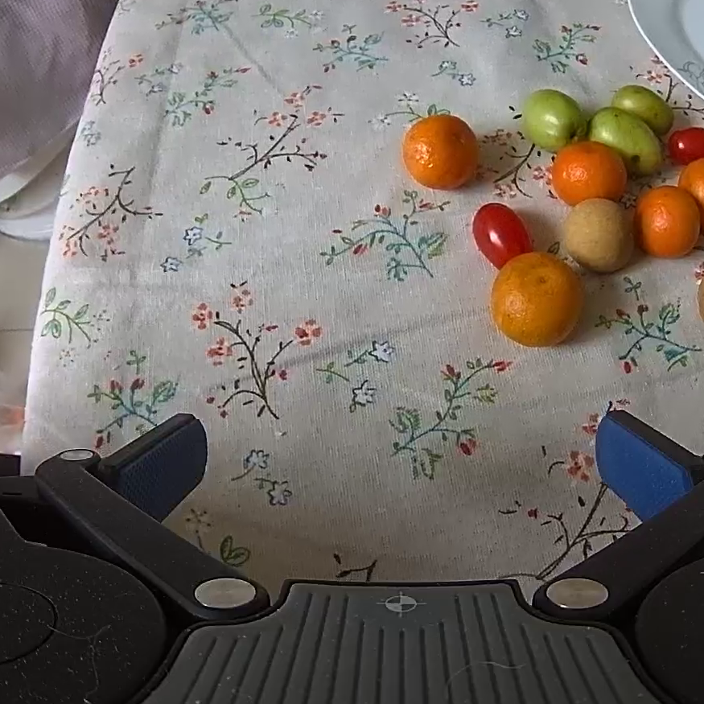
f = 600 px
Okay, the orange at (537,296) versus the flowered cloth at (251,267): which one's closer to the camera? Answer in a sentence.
Of the orange at (537,296) and the flowered cloth at (251,267), nearest the camera position is the orange.
